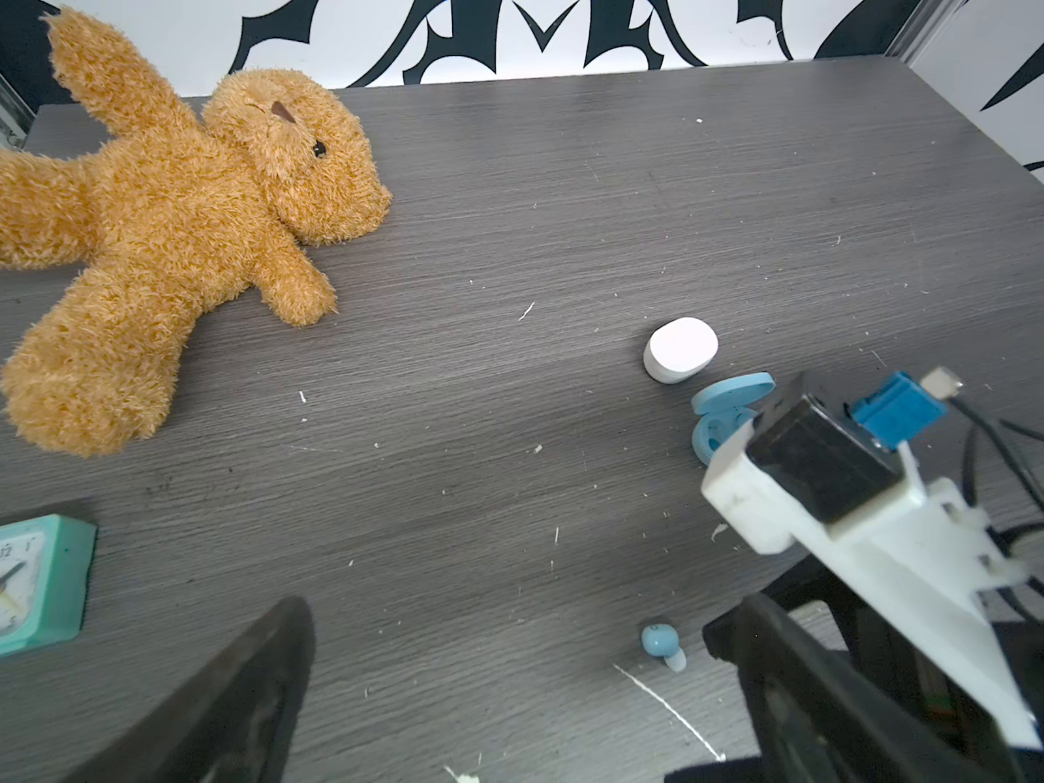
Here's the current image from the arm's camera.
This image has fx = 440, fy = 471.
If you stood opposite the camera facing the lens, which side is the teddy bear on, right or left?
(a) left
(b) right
b
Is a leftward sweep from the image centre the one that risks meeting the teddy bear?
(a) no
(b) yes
b
